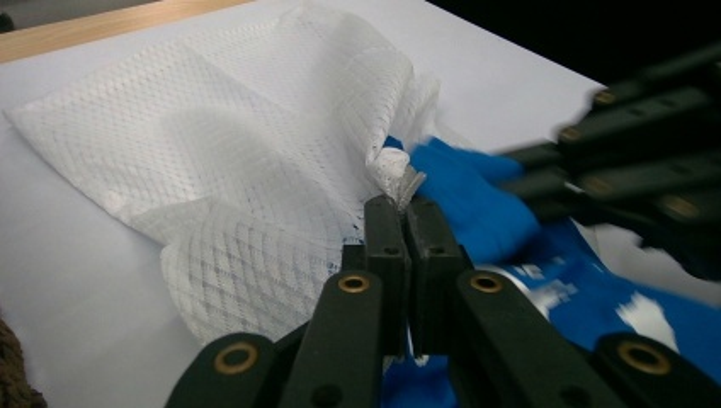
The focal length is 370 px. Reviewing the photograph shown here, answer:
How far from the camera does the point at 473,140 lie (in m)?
0.283

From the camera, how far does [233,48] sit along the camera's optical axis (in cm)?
33.3

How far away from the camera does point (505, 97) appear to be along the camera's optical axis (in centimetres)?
33.1

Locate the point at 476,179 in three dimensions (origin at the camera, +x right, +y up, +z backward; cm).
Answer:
(3.8, 0.8, -12.0)

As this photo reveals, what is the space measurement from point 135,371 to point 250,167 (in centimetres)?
12.1

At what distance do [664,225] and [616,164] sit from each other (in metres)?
0.028

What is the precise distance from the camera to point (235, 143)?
24.3 cm

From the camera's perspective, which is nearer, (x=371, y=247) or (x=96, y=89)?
(x=371, y=247)

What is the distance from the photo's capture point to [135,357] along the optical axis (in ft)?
0.541

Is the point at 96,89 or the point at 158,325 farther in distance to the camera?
the point at 96,89

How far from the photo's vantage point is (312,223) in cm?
19.6

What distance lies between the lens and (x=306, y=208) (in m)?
0.201

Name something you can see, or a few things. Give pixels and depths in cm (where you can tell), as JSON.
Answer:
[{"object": "blue cloth", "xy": [476, 204], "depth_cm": 11.3}, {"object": "mesh bag", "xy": [238, 160]}]

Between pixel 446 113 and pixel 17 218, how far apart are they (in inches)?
11.44

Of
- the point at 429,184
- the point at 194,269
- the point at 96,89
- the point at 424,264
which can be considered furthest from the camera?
the point at 96,89

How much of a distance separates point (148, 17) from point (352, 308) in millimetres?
431

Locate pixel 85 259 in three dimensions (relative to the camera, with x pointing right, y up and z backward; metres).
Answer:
(-0.144, -0.029, -0.192)

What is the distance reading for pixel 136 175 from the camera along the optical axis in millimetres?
228
